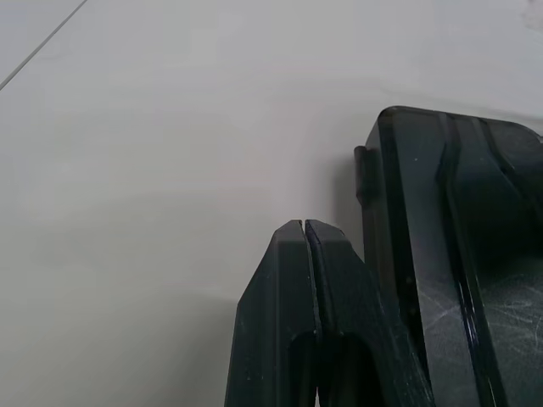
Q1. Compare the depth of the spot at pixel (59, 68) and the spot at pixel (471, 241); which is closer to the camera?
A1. spot at pixel (471, 241)

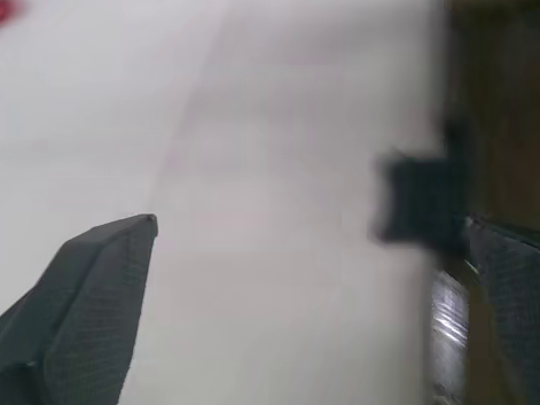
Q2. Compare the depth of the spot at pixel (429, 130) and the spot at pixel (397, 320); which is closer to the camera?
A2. spot at pixel (397, 320)

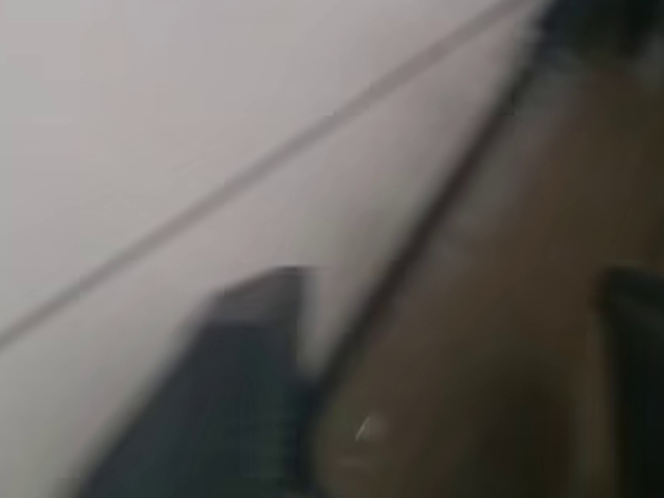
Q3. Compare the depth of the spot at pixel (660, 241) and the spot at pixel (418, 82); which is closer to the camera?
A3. spot at pixel (660, 241)

